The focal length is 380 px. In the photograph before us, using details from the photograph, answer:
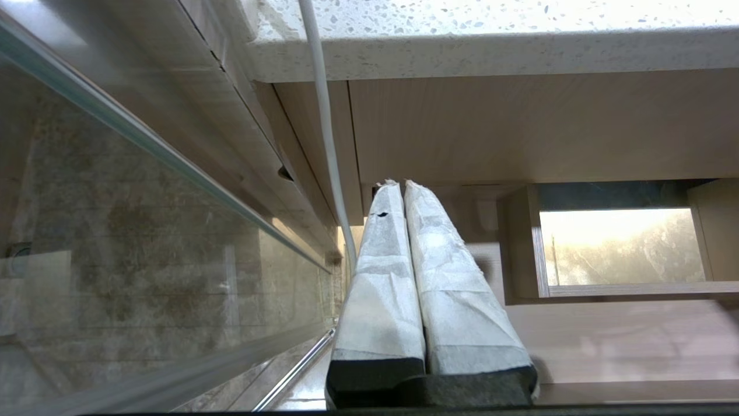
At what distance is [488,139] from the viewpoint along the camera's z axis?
396 millimetres

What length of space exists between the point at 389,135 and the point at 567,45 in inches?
7.22

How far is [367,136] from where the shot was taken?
379 mm

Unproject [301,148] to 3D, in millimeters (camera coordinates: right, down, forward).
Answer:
(-73, -63, 397)

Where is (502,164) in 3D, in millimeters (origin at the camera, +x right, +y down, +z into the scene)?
(167, -55, 480)

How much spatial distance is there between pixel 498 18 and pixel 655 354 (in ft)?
2.551

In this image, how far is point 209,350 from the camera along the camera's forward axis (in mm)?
276

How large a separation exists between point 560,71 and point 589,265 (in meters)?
0.624

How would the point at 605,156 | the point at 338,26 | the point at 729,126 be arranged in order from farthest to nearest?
the point at 605,156 → the point at 729,126 → the point at 338,26

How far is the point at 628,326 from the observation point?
715 mm

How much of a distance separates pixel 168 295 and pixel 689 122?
1.555ft

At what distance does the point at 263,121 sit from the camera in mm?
267

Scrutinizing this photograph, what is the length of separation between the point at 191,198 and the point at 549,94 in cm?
28.7

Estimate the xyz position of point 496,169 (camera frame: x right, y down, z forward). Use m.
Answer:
(0.165, -0.051, 0.496)

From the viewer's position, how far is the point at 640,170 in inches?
20.25

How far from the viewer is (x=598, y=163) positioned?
0.481m

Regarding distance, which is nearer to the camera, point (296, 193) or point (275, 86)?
point (275, 86)

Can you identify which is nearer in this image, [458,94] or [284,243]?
[458,94]

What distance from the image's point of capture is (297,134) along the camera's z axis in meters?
0.364

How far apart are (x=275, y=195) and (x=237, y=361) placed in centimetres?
16.9

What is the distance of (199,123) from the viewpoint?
0.778 ft

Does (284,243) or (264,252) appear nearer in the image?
(264,252)

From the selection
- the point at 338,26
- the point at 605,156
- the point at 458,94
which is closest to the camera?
the point at 338,26
